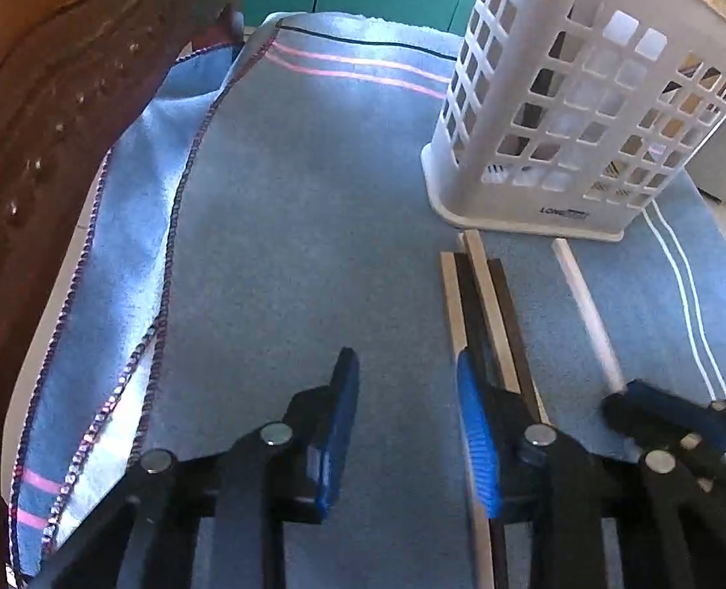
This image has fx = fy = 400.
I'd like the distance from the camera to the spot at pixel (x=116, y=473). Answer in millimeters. 98
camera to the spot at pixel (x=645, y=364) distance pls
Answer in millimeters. 166
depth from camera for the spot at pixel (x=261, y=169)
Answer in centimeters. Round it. 17
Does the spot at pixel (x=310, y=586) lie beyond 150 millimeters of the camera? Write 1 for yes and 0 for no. 0
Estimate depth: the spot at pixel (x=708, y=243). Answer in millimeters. 215
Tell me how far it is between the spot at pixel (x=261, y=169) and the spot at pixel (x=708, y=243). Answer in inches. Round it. 12
